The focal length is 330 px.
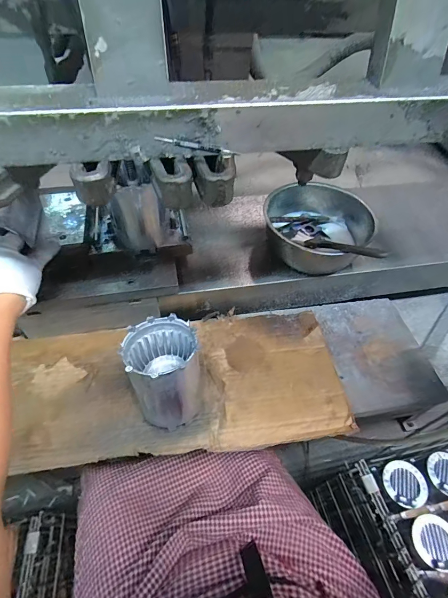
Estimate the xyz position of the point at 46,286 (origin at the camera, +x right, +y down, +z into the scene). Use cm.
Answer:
(-27.5, -1.9, 51.1)

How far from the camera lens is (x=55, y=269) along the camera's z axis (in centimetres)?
51.0

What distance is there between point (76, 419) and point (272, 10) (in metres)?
0.671

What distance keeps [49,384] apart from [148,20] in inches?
18.23

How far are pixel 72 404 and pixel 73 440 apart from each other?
0.164 feet

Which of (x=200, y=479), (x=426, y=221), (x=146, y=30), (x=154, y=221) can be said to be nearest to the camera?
(x=146, y=30)

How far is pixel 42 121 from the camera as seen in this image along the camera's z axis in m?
0.242

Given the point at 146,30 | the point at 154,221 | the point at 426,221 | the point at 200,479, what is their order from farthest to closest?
the point at 426,221, the point at 200,479, the point at 154,221, the point at 146,30

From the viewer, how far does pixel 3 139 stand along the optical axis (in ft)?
0.813

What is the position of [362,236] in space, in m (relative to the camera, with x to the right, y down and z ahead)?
(0.252, -0.113, 0.599)

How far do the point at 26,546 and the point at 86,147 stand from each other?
2.420 feet

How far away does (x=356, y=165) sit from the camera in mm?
1041

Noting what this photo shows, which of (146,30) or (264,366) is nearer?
(146,30)

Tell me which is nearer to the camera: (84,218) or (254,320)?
(84,218)

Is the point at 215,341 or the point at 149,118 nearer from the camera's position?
the point at 149,118

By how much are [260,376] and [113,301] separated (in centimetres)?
25.2

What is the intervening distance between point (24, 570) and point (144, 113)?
0.788m

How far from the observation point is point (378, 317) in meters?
0.594

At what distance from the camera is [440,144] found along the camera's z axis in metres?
1.024

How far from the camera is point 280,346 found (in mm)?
545

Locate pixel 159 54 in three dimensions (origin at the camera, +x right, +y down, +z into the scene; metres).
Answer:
(-0.048, -0.182, 0.246)

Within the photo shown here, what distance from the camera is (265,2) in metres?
0.499

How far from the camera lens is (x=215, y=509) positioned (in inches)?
21.60
